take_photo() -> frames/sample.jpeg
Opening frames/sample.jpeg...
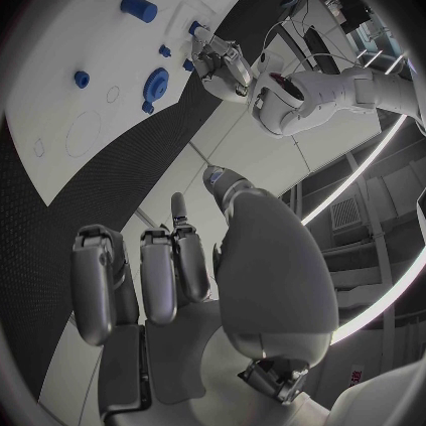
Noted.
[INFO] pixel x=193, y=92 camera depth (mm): 415
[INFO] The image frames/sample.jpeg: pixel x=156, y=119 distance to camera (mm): 335
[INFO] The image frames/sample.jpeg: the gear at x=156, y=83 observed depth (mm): 200
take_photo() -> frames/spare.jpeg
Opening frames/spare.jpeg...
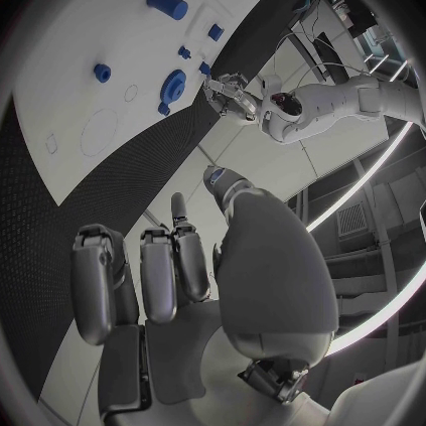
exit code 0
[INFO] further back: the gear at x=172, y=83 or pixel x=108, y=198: pixel x=108, y=198
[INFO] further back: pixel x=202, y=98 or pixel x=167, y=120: pixel x=202, y=98
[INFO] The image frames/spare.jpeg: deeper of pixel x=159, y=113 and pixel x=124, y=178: pixel x=124, y=178
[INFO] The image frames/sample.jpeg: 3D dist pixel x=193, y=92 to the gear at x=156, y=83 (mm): 266
